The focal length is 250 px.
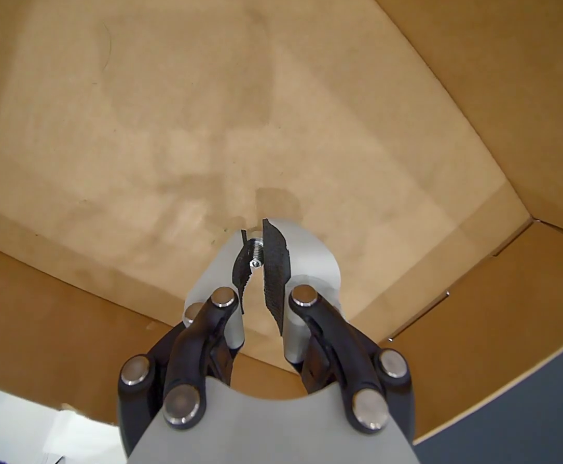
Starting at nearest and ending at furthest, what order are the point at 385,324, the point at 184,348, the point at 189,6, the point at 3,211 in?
the point at 184,348
the point at 189,6
the point at 3,211
the point at 385,324

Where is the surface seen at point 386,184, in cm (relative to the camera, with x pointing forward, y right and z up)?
(13.2, 5.4, 2.5)

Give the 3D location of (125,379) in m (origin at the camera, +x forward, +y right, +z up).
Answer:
(0.064, -0.043, -0.040)

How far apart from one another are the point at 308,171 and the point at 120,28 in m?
0.10

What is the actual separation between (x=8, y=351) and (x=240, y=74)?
156mm

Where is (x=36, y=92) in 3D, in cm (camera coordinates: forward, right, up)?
(9.6, -10.3, 5.9)

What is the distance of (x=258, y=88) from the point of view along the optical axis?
0.345 feet

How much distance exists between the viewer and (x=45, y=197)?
11.6cm

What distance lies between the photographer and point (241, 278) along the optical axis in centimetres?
10.7

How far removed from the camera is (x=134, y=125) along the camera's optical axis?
10.7cm

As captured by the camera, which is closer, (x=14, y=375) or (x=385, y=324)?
(x=14, y=375)

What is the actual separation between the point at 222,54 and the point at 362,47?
0.06m

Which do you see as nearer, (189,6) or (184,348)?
(184,348)

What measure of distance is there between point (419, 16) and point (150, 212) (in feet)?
0.47

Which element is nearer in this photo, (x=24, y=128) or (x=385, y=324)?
(x=24, y=128)

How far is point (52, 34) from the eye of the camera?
0.289 feet

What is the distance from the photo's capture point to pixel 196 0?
89 mm

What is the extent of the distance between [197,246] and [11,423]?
0.30m

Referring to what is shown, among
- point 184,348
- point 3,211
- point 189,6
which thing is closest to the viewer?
point 184,348

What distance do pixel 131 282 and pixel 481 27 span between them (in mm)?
195

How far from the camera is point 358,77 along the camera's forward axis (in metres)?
0.11

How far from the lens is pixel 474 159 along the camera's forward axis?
130mm

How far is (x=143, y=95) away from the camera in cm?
10.2
